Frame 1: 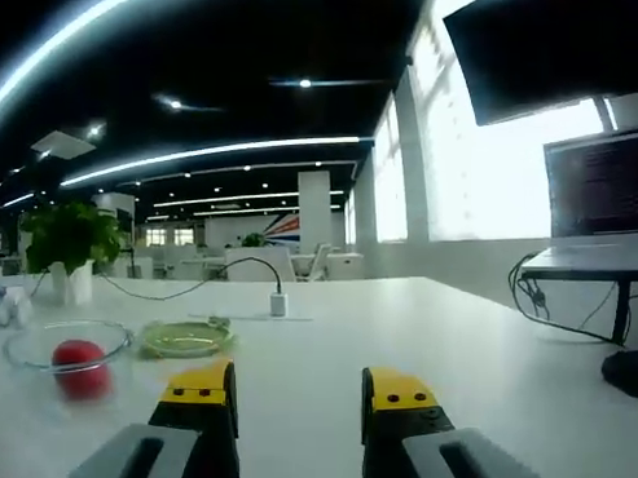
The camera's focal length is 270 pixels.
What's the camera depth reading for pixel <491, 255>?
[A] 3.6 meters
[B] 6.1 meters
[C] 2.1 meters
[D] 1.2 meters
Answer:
D
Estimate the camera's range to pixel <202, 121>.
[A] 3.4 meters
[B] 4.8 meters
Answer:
A
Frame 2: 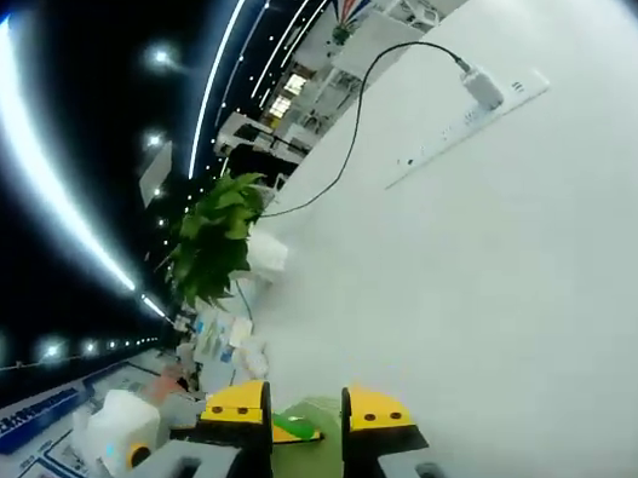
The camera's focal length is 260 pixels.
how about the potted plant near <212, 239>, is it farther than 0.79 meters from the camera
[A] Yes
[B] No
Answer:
B
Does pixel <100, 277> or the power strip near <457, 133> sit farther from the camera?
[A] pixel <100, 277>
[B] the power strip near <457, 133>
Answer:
A
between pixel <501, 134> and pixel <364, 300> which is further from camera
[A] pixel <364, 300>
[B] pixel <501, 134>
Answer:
A
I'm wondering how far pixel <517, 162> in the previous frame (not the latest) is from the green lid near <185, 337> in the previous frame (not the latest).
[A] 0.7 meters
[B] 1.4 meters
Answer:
B
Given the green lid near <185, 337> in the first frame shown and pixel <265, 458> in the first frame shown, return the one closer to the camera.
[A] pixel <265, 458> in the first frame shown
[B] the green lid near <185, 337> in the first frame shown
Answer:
A
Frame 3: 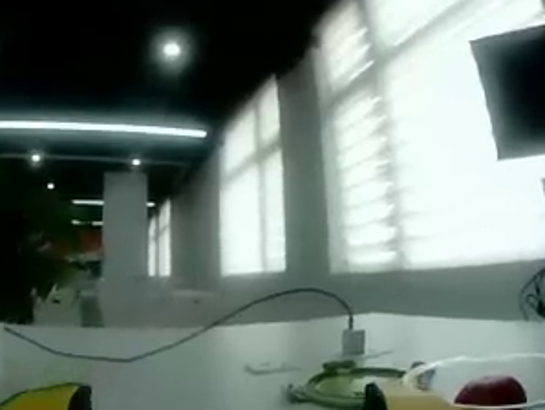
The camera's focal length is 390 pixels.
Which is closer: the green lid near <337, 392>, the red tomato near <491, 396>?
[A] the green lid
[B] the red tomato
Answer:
B
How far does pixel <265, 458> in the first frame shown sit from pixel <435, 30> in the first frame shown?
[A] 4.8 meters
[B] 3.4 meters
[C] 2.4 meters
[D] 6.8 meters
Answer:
C
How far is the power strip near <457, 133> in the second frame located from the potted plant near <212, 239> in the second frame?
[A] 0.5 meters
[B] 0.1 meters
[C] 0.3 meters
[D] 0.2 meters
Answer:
A
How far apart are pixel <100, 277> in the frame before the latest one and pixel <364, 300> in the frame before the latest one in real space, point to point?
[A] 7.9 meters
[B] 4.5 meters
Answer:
B
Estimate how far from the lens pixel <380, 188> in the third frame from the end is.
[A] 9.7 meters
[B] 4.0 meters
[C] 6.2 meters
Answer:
B
